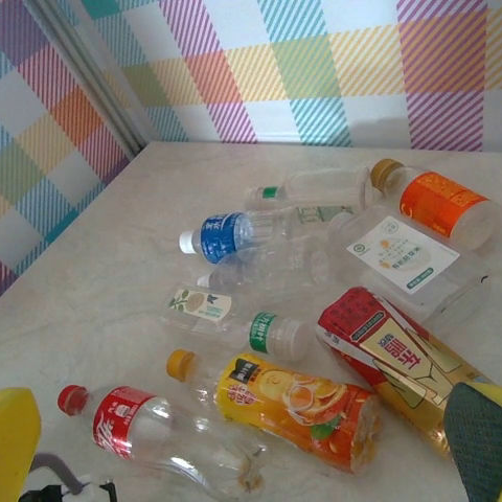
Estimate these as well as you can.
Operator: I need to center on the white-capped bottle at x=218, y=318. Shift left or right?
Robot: left
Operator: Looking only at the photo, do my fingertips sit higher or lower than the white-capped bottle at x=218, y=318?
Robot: lower
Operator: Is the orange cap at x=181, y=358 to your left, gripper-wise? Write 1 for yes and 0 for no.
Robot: 1
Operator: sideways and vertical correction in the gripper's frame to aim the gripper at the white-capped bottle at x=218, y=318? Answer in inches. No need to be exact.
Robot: left: 1in, then down: 7in
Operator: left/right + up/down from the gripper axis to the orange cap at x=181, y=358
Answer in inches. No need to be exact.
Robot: left: 2in, then down: 8in
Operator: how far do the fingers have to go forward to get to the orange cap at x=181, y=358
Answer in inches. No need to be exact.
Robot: approximately 10in
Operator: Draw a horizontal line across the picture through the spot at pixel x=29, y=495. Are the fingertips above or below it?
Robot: above
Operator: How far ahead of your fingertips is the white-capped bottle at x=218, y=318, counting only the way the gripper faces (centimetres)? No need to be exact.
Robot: approximately 27cm
